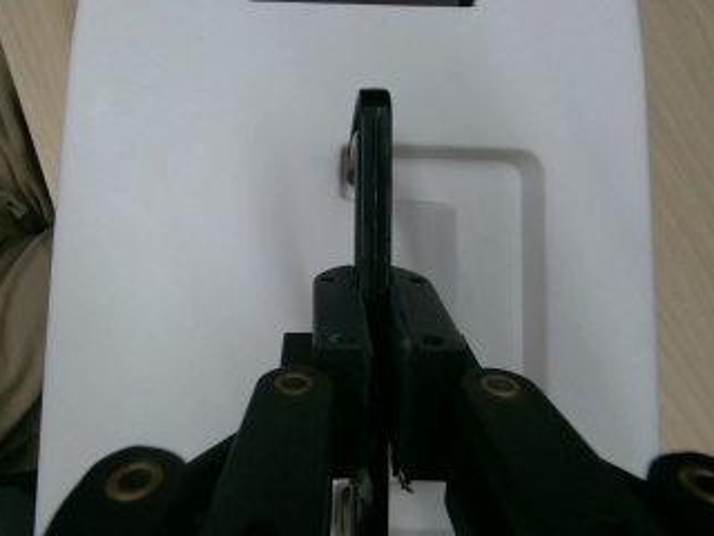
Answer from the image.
<question>how far away is the spot at [583, 262] from the camera in this shot
In m, please. Round it.</question>
<answer>0.18 m, roughly.</answer>
<question>what depth is the spot at [226, 195] at
In m, please. Round it.</question>
<answer>Its depth is about 0.17 m.</answer>
<question>What is the depth value of the spot at [565, 213]? In m, please. Round it.</question>
<answer>It's roughly 0.18 m from the lens.</answer>
<question>What distance is the spot at [259, 340] from the camera at? In m, please. Round it.</question>
<answer>The camera is 0.17 m from the spot at [259, 340].</answer>
<question>depth check: the spot at [422, 253] vs the spot at [382, 313], which is farther</question>
<answer>It would be the spot at [422, 253].</answer>
